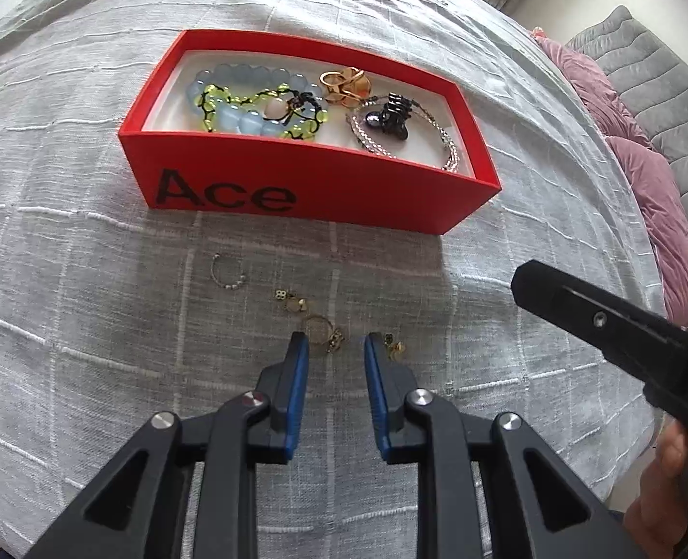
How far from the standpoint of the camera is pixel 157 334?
0.12 metres

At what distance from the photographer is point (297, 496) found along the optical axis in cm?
11.1

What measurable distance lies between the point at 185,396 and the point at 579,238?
1.285 feet

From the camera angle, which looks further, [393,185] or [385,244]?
[385,244]

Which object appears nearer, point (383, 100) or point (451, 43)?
point (383, 100)

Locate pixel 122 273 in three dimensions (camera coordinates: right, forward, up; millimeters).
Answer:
(-106, 115, 2)

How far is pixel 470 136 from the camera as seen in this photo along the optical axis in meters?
0.15

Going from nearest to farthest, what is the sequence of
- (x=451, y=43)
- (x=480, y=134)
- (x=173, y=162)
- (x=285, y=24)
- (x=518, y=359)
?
(x=173, y=162), (x=480, y=134), (x=518, y=359), (x=285, y=24), (x=451, y=43)

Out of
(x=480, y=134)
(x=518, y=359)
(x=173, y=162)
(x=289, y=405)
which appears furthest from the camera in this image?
(x=518, y=359)

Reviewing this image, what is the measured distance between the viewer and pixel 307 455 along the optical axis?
4.75 inches

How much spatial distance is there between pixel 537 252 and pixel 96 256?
31.3 cm

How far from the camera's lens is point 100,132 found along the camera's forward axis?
0.12 metres

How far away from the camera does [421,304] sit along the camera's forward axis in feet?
0.53

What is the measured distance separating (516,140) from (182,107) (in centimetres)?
32.8

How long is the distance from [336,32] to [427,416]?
31.4cm

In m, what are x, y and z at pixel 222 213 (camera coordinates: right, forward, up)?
(-0.062, 0.142, 0.033)

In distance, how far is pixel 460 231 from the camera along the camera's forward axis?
0.19 metres

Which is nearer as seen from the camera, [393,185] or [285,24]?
[393,185]

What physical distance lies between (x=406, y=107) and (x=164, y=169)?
0.12 metres

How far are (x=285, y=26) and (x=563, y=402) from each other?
41.8cm

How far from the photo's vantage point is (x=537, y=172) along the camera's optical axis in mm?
267

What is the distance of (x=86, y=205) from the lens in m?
0.11

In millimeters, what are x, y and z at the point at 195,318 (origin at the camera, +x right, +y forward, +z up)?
(-67, 124, -18)
